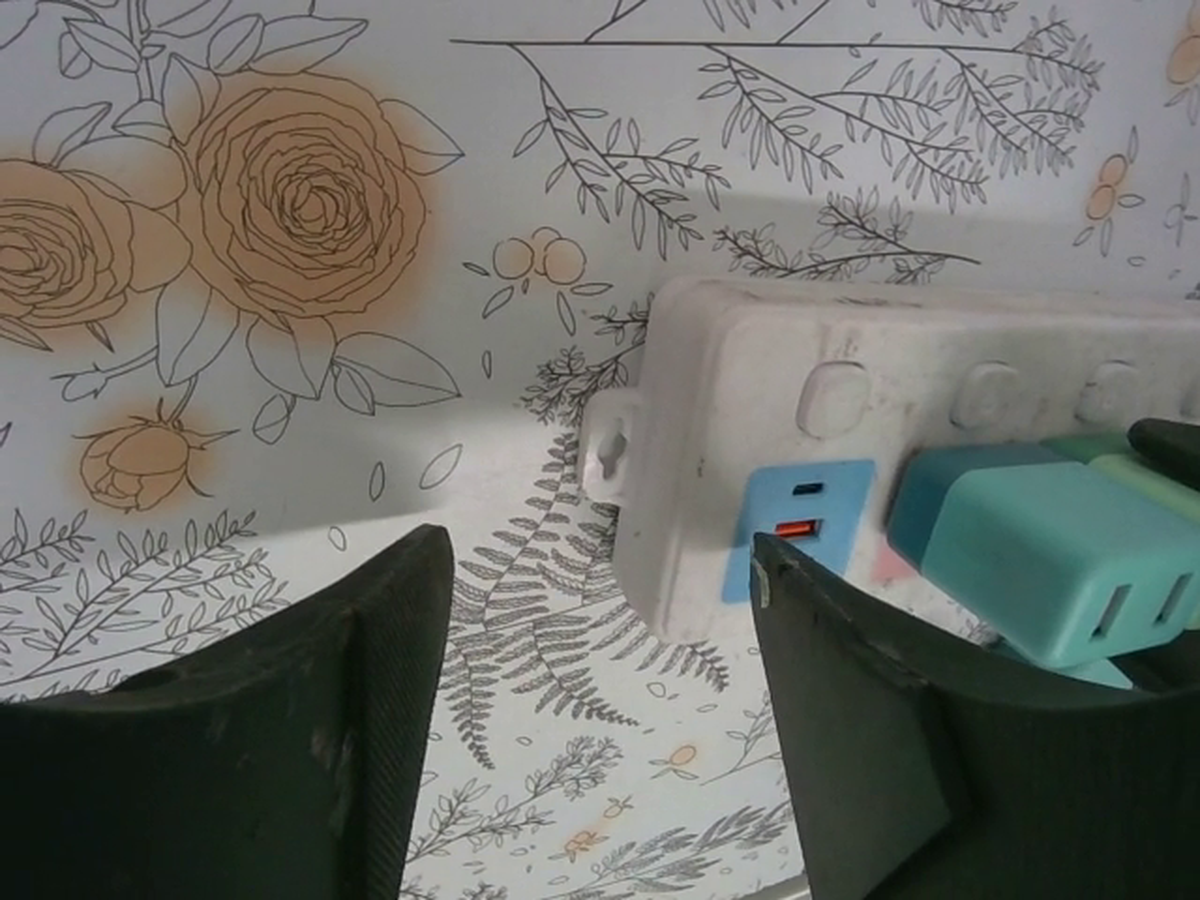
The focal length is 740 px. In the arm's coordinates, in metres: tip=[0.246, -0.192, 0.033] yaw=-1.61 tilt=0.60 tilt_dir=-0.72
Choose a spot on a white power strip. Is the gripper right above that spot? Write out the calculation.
White power strip: at (764, 374)
Where the gripper would land: (557, 492)
Offset right in the image ≈ 0.031 m
Offset up in the image ≈ 0.034 m
Image right, in the arm's axes = (cos(yaw), sin(yaw)) = (cos(-1.61), sin(-1.61)) = (-0.039, -0.999)
Image up, in the arm's axes = (-sin(yaw), cos(yaw)) = (0.999, -0.039)
Move = offset right × image right + offset up × image up = 0.031 × (-0.039, -0.999) + 0.034 × (0.999, -0.039) = (0.033, -0.032) m
Target = tip + move = (0.246, -0.192) + (0.033, -0.032) = (0.279, -0.224) m
Length of the move = √(0.033² + (-0.032)²) = 0.046 m
Lined up (within 0.02 m)? 0.046 ≥ 0.02, so no
